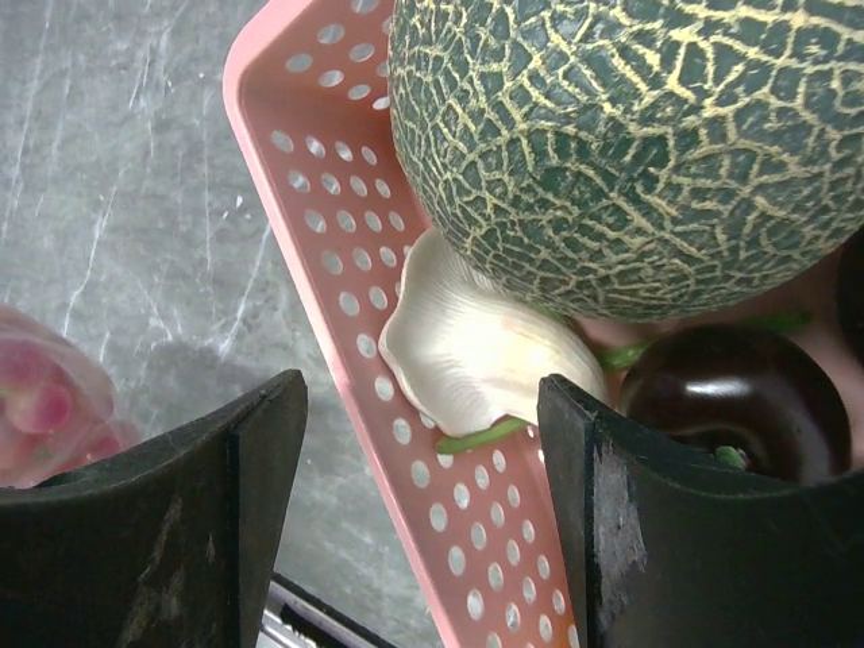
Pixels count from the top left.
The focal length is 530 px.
(1) Estimate the left/right move needed to align the gripper with the pink perforated plastic basket at [338, 255]. [mm] A rough figure will do. Tell me briefly.
Solution: 31 millimetres left.
(2) What's the distance from my viewpoint to the pink perforated plastic basket at [338, 255]? [mm] A rough figure will do. Tell me briefly.
Solution: The camera is 175 millimetres from the pink perforated plastic basket at [338, 255].
